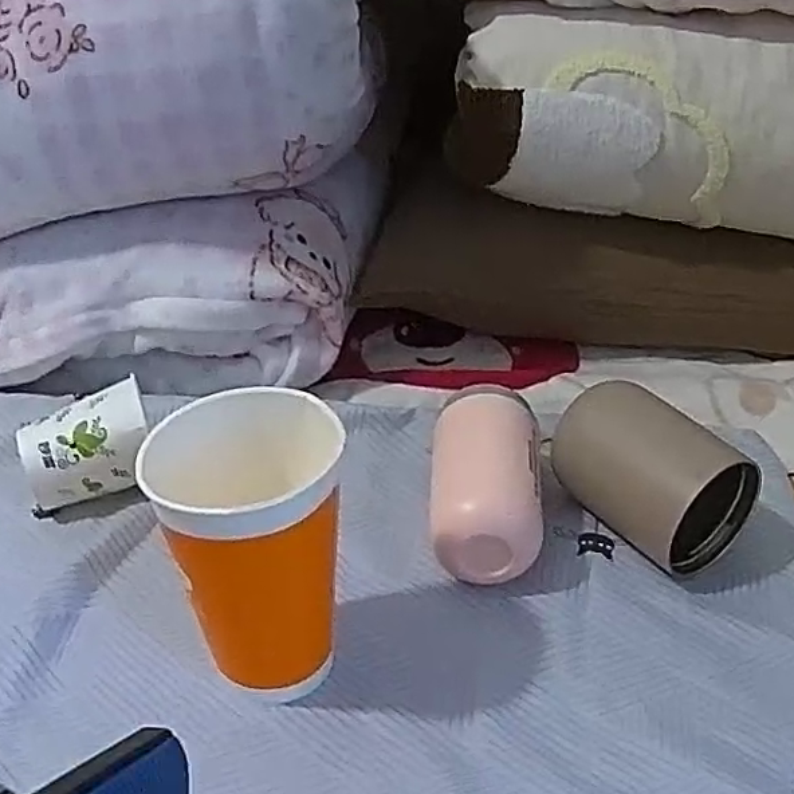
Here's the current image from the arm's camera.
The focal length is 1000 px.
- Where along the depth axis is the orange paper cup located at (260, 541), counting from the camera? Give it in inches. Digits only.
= 15.7
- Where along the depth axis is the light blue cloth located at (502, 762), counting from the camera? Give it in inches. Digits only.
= 18.0
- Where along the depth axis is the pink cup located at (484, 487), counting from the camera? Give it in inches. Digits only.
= 20.6
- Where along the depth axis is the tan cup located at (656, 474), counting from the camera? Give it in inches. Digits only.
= 20.8
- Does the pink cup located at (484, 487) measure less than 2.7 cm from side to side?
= no
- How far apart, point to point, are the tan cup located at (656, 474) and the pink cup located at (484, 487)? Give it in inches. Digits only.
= 3.6
